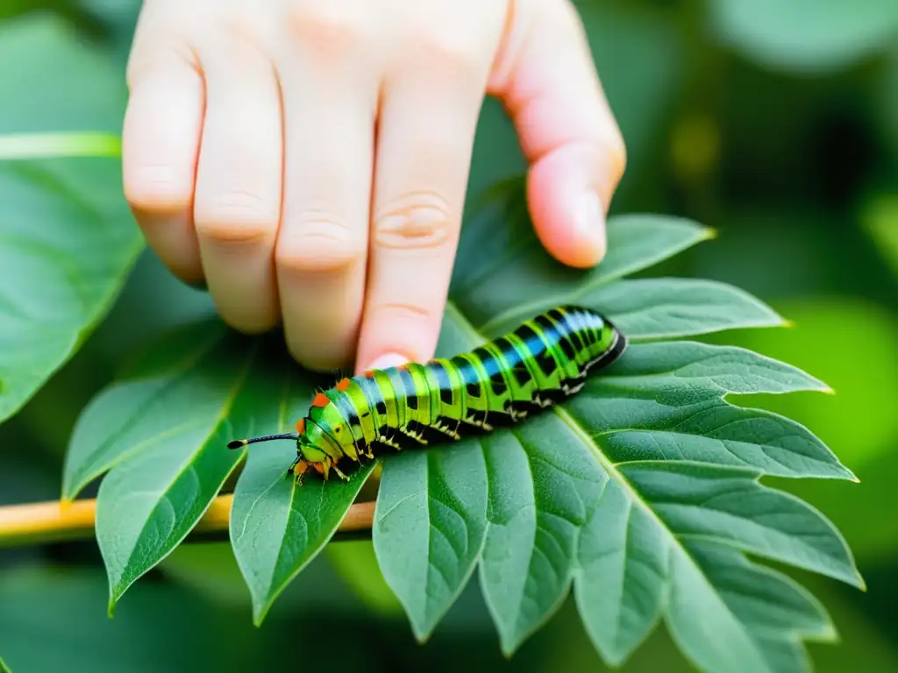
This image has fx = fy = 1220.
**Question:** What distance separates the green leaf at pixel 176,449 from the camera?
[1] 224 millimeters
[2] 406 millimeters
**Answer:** 1

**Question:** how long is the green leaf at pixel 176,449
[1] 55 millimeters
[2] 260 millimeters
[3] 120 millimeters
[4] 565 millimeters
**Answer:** 1

